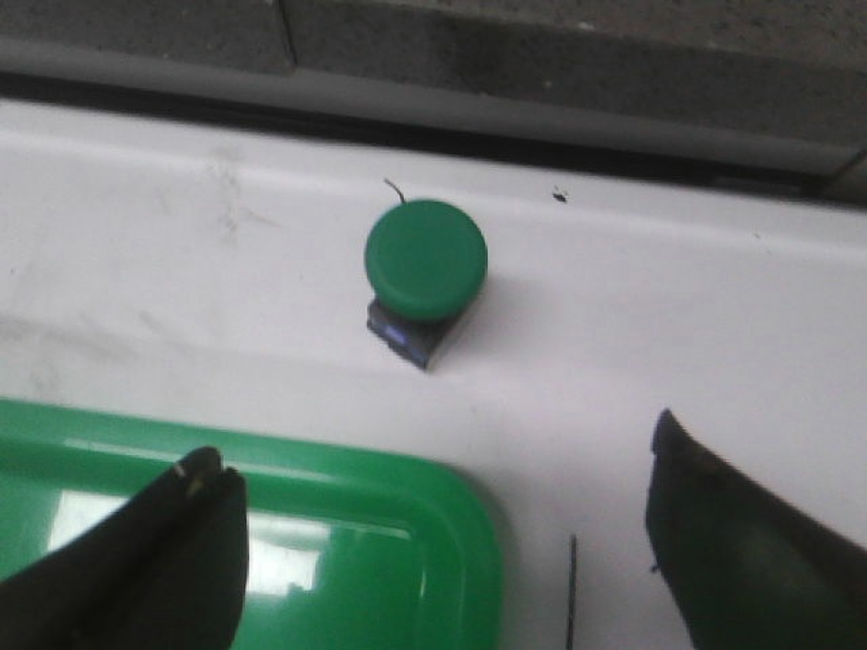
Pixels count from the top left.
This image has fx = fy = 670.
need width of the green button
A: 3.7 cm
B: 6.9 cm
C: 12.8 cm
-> A
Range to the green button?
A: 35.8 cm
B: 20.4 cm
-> B
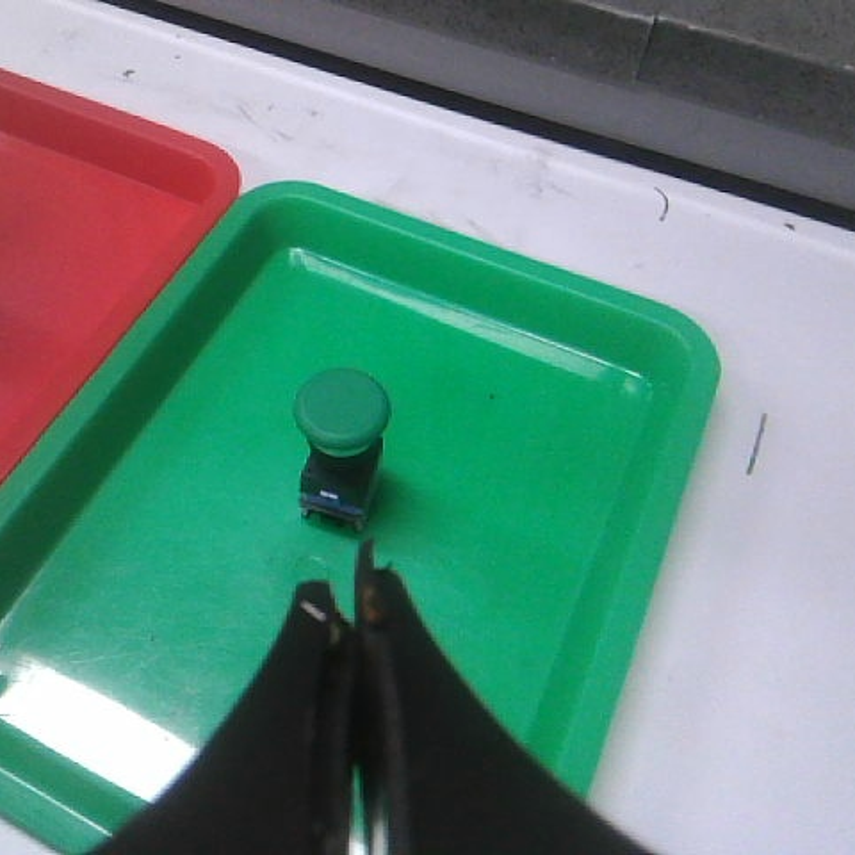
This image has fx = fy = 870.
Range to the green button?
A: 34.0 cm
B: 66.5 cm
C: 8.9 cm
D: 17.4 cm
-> A
